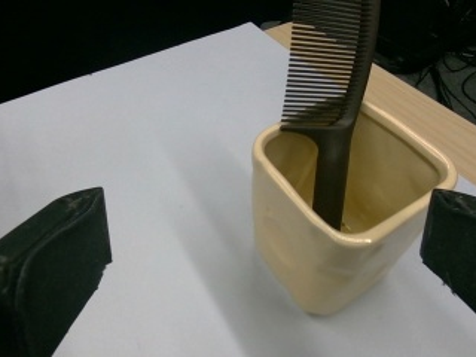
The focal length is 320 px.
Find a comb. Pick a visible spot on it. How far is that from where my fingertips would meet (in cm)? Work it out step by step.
Where the fingertips would meet: at (263, 196), depth ≈ 11.2 cm
Comb: at (335, 26), depth ≈ 17.2 cm
Forward = object depth - fingertip depth = 17.2 - 11.2 = 6.0 cm
Right of the fingertips ≈ 4.4 cm
Down from the fingertips ≈ -8.8 cm
Total distance = √(forward² + right² + down²) = √(6.0² + 4.4² + (-8.8)²) = 11.5 cm
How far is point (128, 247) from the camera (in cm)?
25.9
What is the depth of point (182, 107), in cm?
36.7
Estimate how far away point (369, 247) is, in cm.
13.6
